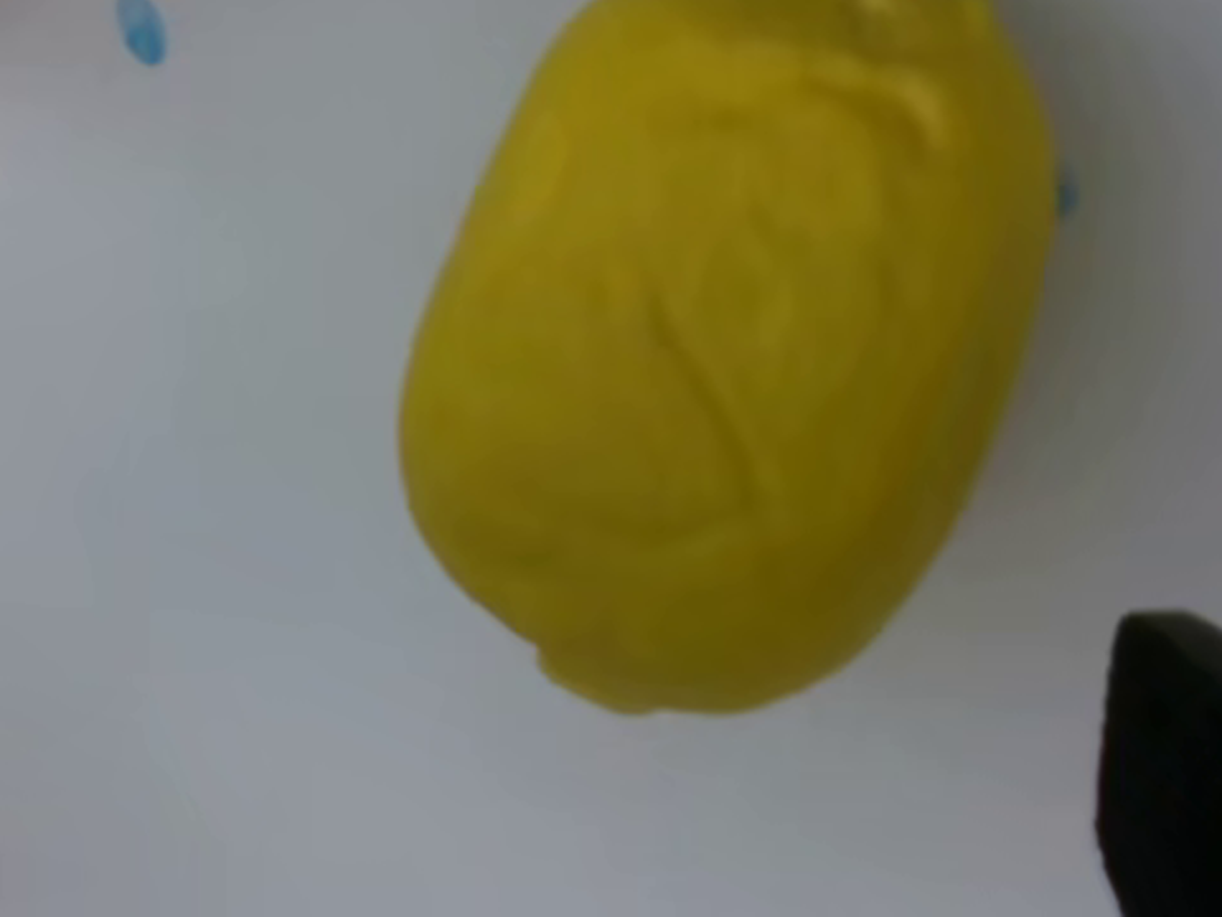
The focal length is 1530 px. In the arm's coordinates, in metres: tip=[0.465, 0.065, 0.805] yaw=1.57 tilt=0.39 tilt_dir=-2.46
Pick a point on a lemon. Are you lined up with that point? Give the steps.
Lemon: pixel (730, 311)
Where the gripper would land: (605, 596)
Error right in the picture ~ 0.012 m
Error up in the picture ~ 0.029 m
Picture right, in the arm's axes = (cos(yaw), sin(yaw)) = (cos(1.57), sin(1.57)) = (0.001, 1.000)
Picture up, in the arm's axes = (-sin(yaw), cos(yaw)) = (-1.000, 0.001)
Move = error right * picture right + error up * picture up = 0.012 * (0.001, 1.000) + 0.029 * (-1.000, 0.001) = (-0.029, 0.012) m
Target = tip + move = (0.465, 0.065) + (-0.029, 0.012) = (0.436, 0.077) m
Length of the move = sqrt((-0.029)**2 + 0.012**2) = 0.031 m
Lined up (within 0.02 m)? 0.031 >= 0.02, so no
